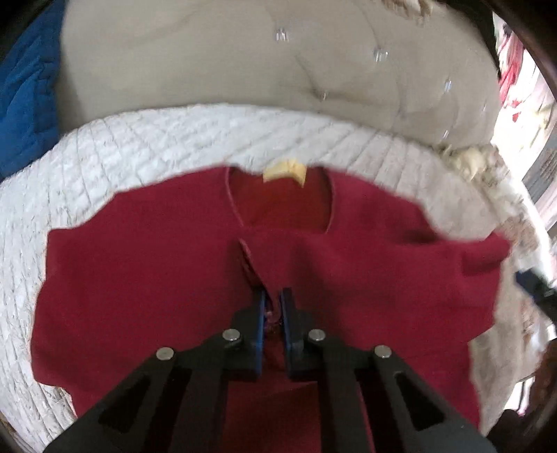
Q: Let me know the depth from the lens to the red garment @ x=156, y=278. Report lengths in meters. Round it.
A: 0.12 m
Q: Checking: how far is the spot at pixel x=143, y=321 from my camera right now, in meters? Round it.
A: 0.11 m
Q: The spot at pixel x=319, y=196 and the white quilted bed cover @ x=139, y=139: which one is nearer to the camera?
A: the spot at pixel x=319, y=196
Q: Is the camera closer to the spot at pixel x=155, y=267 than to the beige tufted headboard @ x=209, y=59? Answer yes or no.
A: yes
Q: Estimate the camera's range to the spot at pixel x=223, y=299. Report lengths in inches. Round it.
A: 5 in
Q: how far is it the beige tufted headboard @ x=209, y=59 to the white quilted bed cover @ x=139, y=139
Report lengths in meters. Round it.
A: 0.16 m
